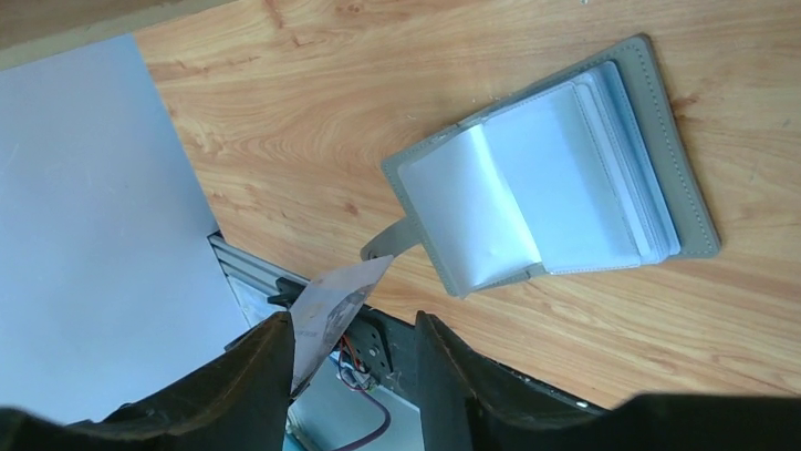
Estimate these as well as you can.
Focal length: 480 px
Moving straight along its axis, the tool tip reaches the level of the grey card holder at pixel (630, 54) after 0.110 m.
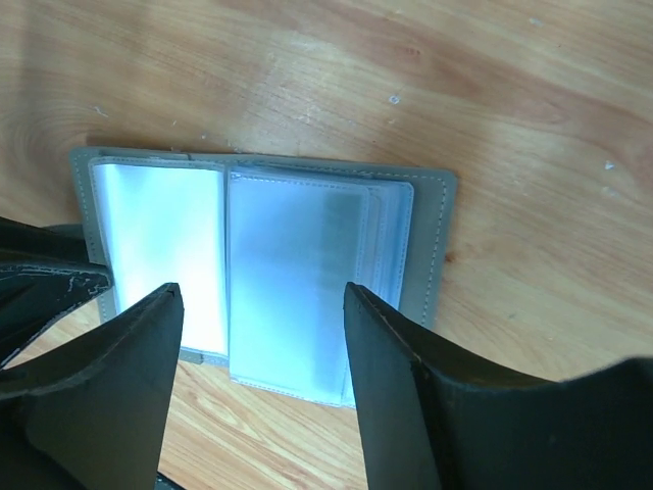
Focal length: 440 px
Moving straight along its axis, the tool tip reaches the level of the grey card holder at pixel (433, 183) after 0.032 m.
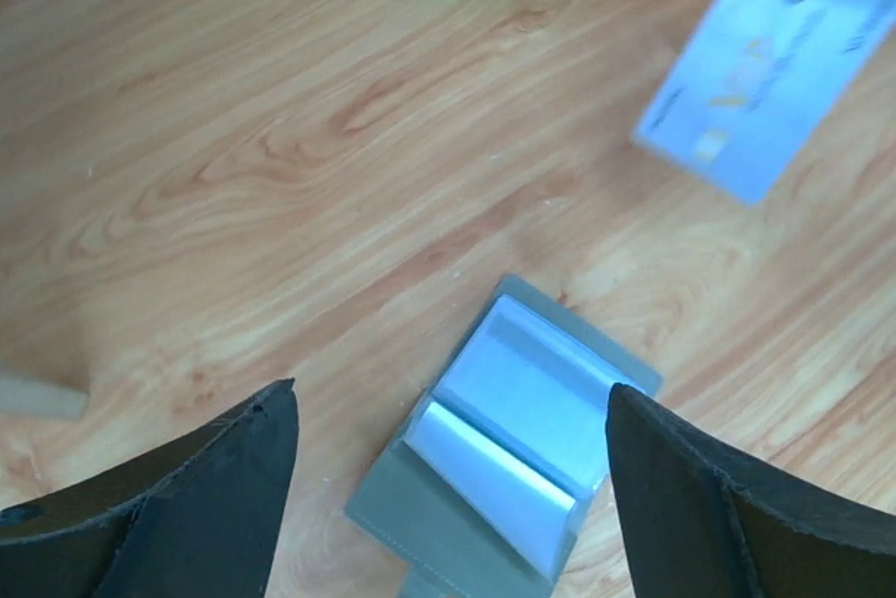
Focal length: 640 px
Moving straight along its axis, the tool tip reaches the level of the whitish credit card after 0.127 m.
